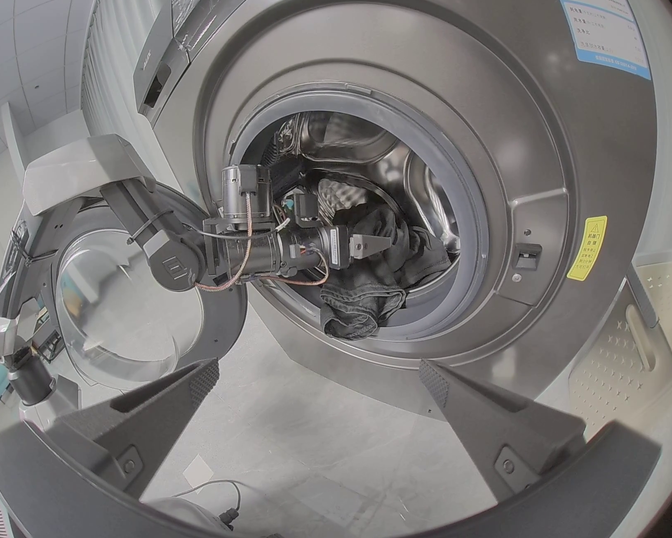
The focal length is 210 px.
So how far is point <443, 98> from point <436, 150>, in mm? 34 millimetres
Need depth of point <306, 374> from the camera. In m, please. 0.617 metres
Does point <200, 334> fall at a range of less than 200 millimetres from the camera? no
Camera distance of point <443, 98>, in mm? 103 millimetres
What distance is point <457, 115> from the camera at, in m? 0.107 metres
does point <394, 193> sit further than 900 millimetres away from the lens no
